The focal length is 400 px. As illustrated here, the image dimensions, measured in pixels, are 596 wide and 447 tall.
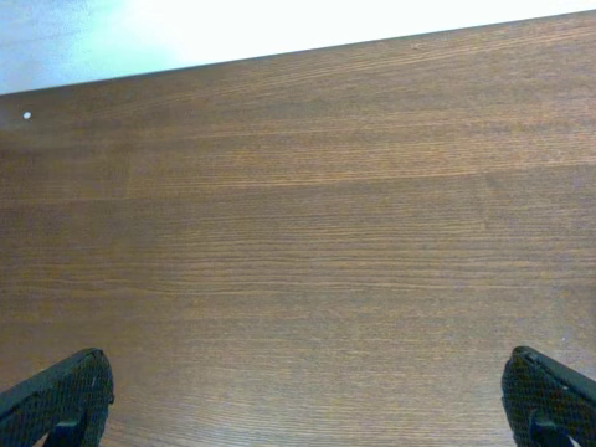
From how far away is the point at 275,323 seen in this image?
1.267 ft

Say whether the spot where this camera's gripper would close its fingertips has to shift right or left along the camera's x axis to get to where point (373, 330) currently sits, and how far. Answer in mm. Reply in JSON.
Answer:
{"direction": "right", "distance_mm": 66}

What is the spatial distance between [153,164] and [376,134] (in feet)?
0.80

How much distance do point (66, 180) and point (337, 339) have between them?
14.17 inches

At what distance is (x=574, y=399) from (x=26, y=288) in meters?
0.53

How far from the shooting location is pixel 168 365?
15.95 inches

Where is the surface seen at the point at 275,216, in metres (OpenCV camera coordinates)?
(-0.023, -0.007, 0.405)

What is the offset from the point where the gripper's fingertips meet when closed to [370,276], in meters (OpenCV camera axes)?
(0.065, 0.015, 0.277)

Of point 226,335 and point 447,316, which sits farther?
point 226,335

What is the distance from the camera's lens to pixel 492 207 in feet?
1.17

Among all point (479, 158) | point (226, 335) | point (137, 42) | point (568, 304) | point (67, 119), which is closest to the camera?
point (568, 304)

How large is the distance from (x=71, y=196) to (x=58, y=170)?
0.04 m

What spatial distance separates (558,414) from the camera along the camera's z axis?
0.243 feet

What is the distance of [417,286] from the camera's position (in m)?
0.36

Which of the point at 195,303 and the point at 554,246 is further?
the point at 195,303

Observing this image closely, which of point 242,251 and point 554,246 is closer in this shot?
point 554,246

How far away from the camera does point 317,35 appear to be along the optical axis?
0.41 m

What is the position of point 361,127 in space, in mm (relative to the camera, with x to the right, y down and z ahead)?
(64, -95, 399)

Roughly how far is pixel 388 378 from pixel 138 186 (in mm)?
326

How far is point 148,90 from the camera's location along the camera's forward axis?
1.545 ft

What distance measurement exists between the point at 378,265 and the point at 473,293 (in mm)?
87

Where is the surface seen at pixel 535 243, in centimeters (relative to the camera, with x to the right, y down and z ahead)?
(20.7, 1.8, 34.2)

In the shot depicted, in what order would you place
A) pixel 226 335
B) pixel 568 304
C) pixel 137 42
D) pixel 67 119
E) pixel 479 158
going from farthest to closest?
pixel 67 119, pixel 137 42, pixel 226 335, pixel 479 158, pixel 568 304

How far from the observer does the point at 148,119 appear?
0.46 m

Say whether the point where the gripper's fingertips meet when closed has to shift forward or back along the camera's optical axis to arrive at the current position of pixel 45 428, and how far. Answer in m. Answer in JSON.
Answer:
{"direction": "back", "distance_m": 0.021}

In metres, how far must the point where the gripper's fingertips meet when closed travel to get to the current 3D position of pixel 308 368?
0.29

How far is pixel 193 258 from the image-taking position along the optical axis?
16.49 inches
